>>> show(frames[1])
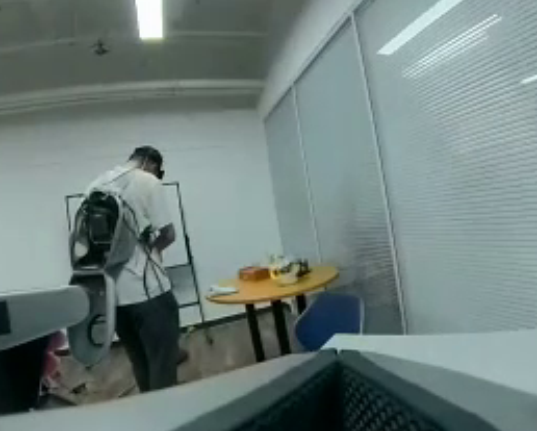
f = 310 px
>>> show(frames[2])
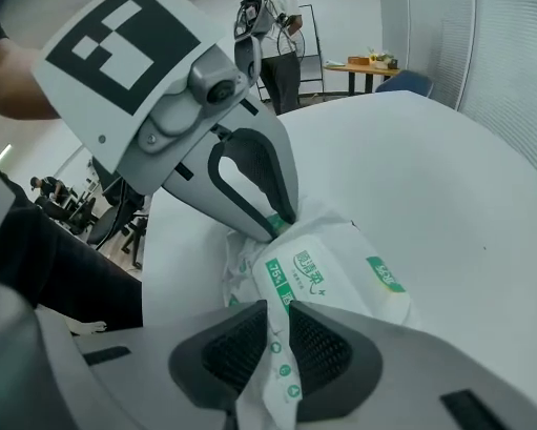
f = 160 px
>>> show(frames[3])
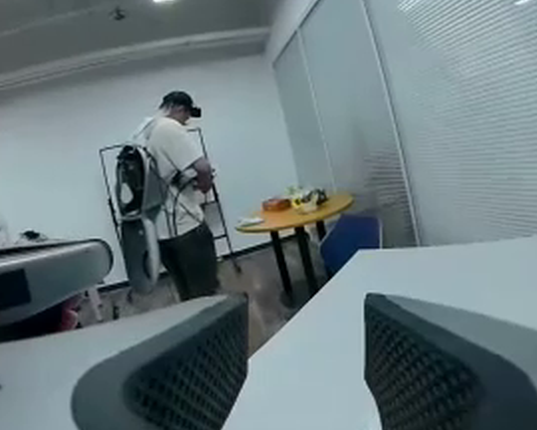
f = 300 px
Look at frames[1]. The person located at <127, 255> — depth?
1.72 m
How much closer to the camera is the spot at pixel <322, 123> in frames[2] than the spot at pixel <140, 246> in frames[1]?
1.43 m
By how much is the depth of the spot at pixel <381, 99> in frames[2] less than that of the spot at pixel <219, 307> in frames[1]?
3.67 m
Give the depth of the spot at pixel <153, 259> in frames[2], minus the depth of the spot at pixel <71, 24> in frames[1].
-3.18 m
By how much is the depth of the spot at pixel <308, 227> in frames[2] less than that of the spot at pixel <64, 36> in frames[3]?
3.23 m
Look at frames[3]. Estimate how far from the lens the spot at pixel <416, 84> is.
1.44 m
